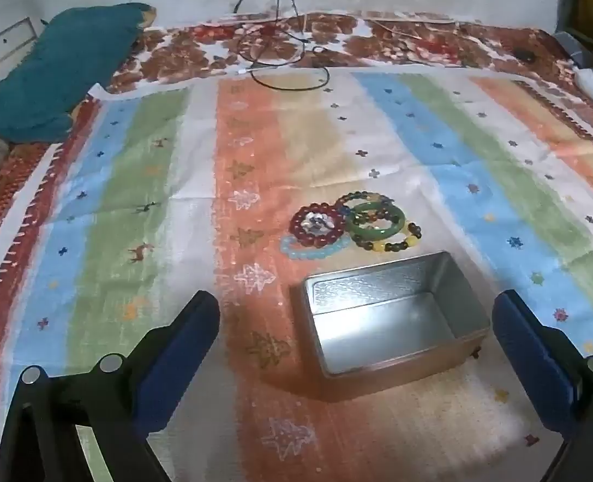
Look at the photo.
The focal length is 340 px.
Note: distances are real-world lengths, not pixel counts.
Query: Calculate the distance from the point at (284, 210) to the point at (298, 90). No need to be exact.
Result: About 14in.
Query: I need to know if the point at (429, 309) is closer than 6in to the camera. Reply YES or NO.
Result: NO.
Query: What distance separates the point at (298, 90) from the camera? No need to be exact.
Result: About 26in.
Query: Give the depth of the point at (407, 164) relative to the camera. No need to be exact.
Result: About 19in.
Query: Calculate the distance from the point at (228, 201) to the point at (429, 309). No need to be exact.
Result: About 11in.
